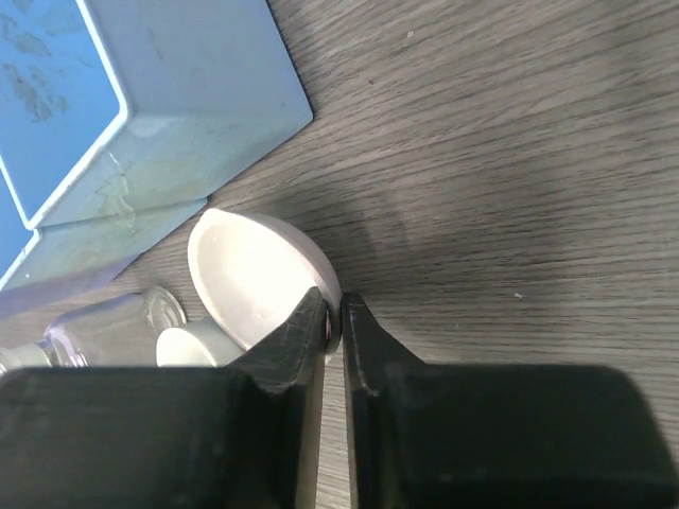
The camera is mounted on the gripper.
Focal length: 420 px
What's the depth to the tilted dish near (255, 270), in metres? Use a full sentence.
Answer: The estimated depth of the tilted dish near (255, 270) from the camera is 0.158 metres.
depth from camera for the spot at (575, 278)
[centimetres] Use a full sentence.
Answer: In this image, the depth of the spot at (575, 278) is roughly 11.0 centimetres.
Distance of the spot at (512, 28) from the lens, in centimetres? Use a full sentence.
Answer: The spot at (512, 28) sits 10.4 centimetres from the camera.
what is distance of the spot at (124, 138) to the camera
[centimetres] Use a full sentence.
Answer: The distance between the lens and the spot at (124, 138) is 9.8 centimetres.
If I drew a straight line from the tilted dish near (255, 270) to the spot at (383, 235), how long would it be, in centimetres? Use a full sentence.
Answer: Between the tilted dish near (255, 270) and the spot at (383, 235), the distance is 5.1 centimetres.
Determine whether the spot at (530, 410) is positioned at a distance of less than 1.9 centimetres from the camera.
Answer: No
